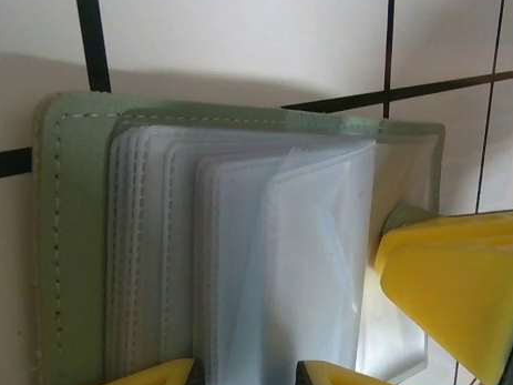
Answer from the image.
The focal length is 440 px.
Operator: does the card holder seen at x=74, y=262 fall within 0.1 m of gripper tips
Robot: yes
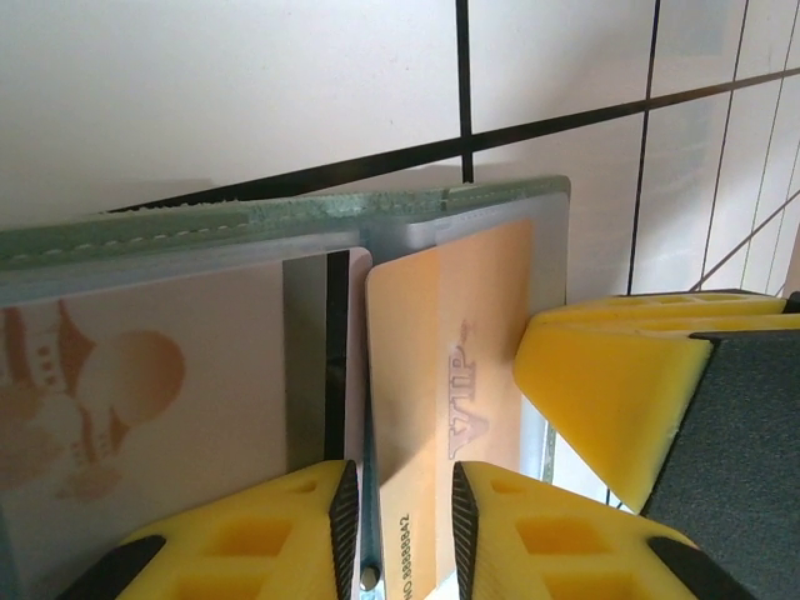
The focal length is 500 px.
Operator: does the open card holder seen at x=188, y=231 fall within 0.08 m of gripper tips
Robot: yes
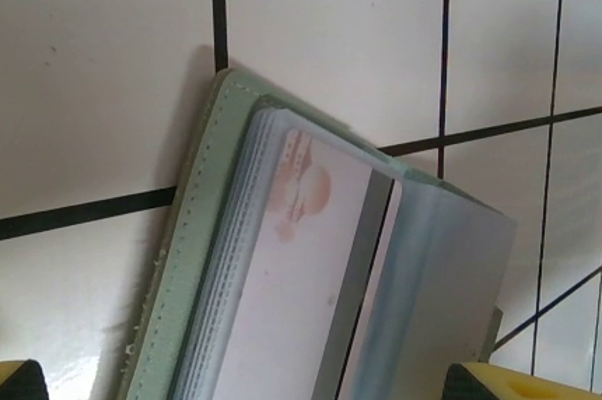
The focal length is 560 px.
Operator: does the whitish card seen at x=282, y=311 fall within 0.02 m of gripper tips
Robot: no
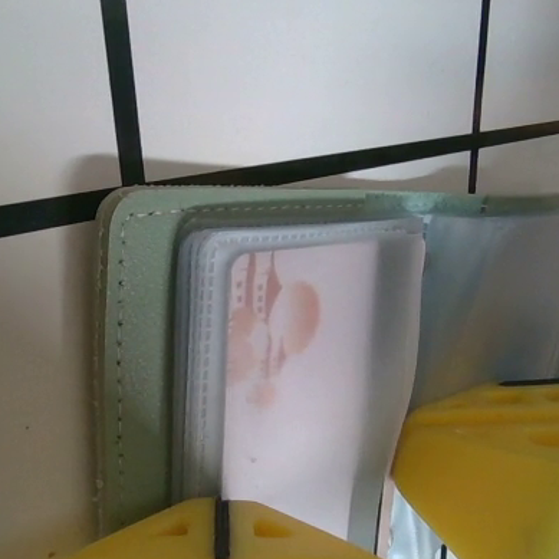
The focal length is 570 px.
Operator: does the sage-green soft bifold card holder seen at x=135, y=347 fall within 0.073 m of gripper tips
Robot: yes
